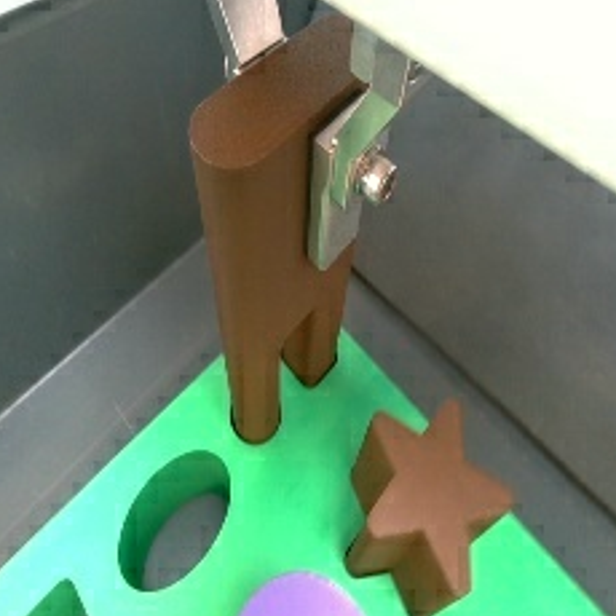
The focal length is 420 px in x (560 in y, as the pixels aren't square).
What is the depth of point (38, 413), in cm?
26.3
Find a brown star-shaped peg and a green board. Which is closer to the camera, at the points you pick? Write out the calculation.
Brown star-shaped peg: at (424, 504), depth ≈ 14.8 cm
Green board: at (293, 502), depth ≈ 19.5 cm
Comparison: 14.8 < 19.5
Closer: brown star-shaped peg
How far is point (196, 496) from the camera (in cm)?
23.3
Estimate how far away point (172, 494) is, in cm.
21.8
